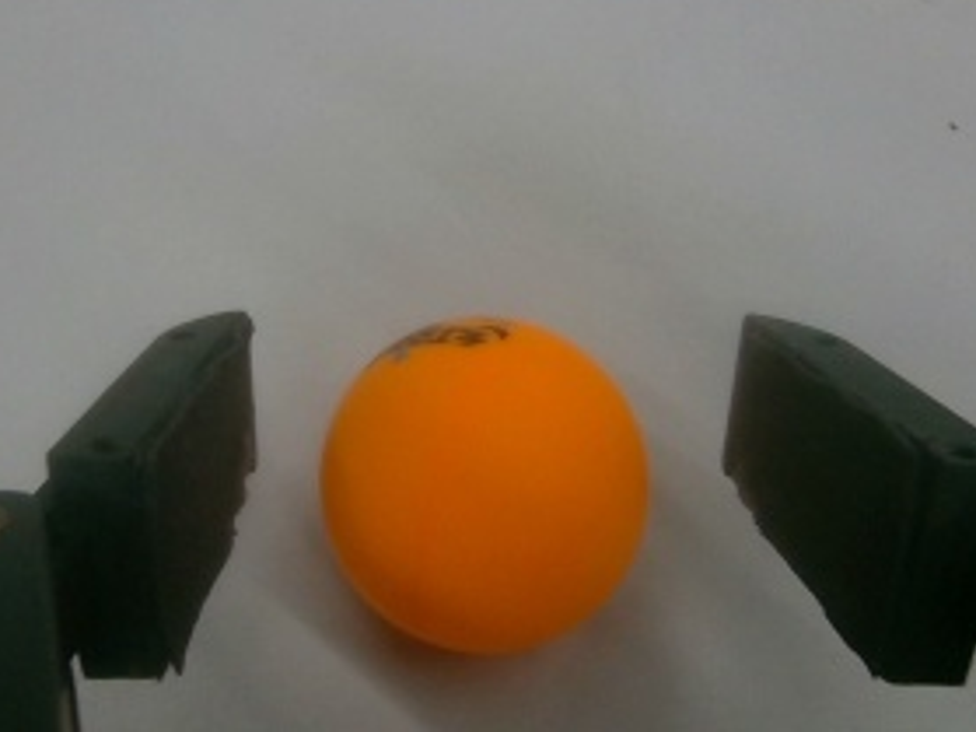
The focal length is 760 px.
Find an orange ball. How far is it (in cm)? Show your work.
Location: (481, 481)
Edges: (486, 320), (486, 653)
Apparent span = 653 − 320 = 333 px
Actual span ≈ 4.0 cm
Depth = focal length × actual span ÷ apparent span = 760 × 4.0 ÷ 333 = 9.1 cm
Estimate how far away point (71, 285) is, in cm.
13.3
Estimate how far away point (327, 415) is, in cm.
12.4
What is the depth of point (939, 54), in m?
0.17
